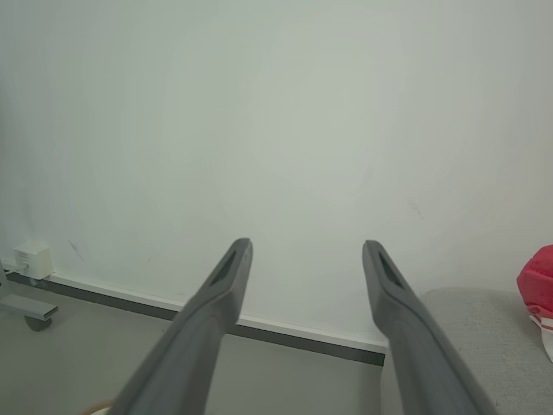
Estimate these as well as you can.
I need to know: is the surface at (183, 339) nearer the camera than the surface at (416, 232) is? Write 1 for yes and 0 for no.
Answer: 1
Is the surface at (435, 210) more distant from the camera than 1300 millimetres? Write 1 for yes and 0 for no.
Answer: 0
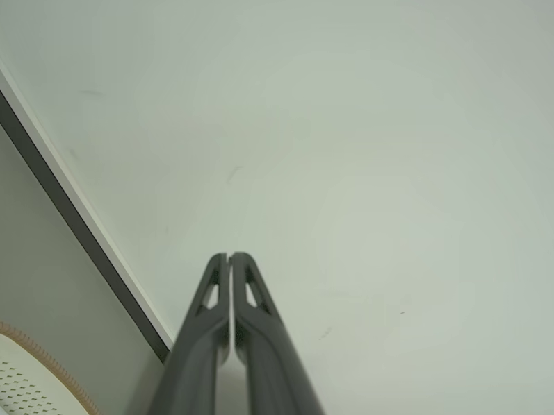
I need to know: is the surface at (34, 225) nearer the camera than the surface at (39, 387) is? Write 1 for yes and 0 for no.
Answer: 0
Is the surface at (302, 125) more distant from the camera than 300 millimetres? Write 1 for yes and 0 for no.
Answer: 1
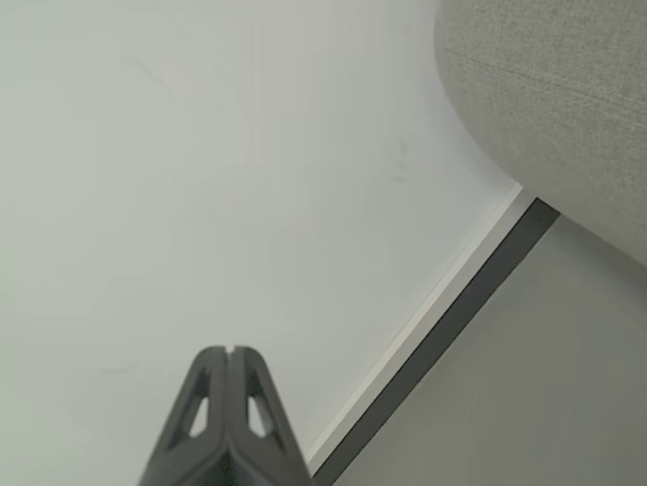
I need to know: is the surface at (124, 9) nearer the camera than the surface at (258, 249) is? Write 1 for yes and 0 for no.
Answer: 1
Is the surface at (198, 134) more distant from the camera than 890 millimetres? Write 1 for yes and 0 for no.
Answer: 0
